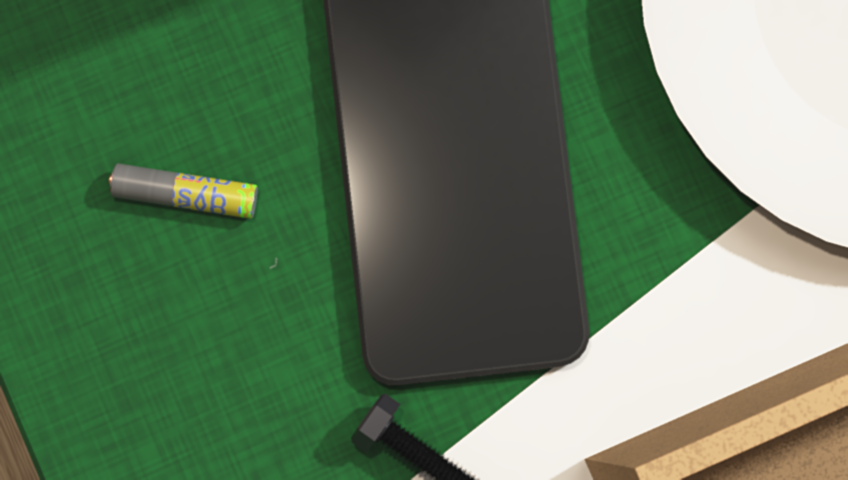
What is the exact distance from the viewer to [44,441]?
54.3 cm

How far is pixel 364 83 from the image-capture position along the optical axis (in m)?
0.547

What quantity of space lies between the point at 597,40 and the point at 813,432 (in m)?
0.139

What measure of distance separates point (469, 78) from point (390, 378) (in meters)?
0.096

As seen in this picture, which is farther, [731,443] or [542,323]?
[542,323]

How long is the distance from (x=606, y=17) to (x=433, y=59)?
58 millimetres

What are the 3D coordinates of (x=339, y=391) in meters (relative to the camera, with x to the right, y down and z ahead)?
(-0.026, 0.047, 0.546)

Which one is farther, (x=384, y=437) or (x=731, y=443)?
(x=384, y=437)

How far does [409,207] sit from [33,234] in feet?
0.385

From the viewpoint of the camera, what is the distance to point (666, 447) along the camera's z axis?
448 millimetres

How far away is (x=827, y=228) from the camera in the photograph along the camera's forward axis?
53.6 cm

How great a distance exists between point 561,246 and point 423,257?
4.2 cm

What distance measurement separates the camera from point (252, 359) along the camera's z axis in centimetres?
54.7

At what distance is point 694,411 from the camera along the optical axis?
0.540m

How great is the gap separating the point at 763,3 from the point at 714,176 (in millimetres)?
57

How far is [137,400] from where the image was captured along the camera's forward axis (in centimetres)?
54.5

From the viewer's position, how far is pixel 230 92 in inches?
21.86

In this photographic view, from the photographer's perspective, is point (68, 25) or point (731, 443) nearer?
point (731, 443)

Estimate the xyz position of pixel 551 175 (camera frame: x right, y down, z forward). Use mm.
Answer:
(39, -20, 545)

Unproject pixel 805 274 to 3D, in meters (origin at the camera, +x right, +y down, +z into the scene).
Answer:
(0.119, 0.011, 0.551)

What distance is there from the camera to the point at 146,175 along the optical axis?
0.542 metres
